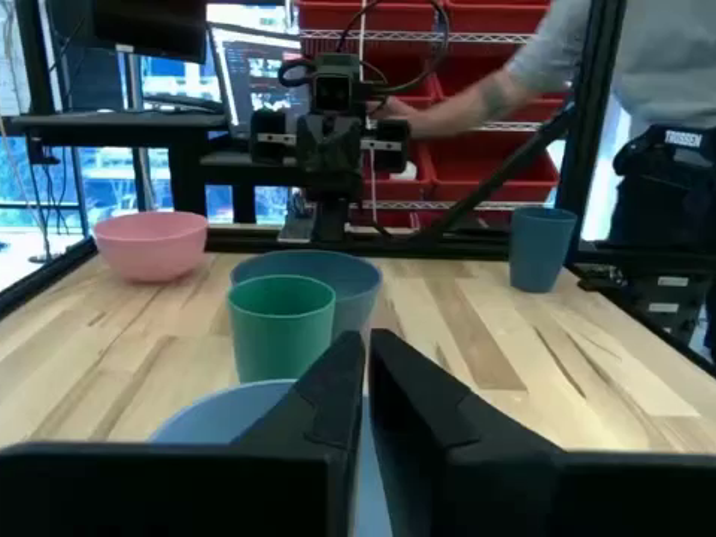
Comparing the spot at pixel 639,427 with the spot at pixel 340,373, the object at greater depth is the spot at pixel 639,427.
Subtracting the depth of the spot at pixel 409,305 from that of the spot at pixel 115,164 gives 83.9 inches.
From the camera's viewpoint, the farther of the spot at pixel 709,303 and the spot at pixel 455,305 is the spot at pixel 709,303.
